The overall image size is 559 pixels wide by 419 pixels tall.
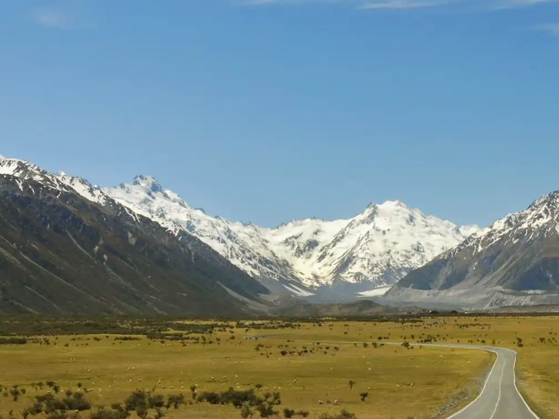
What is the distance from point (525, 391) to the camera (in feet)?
239

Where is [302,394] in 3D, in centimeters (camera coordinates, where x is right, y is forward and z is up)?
(162, 6716, -1346)

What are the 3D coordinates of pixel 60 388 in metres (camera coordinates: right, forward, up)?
(-16.67, 69.10, -13.70)

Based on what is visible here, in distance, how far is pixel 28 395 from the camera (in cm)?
6035

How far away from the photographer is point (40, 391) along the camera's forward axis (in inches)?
2554

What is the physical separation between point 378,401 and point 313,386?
1078cm

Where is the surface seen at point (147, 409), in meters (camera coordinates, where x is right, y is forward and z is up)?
(-7.43, 51.22, -11.28)

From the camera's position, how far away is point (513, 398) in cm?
6447

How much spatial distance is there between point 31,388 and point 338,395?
2300cm

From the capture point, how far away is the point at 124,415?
43858 mm

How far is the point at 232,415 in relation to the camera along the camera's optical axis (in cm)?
4952

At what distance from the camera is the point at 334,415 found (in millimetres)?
48943

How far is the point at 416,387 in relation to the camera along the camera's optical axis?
77.3m

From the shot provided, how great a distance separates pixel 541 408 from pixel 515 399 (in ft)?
17.8

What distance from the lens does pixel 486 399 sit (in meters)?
64.4
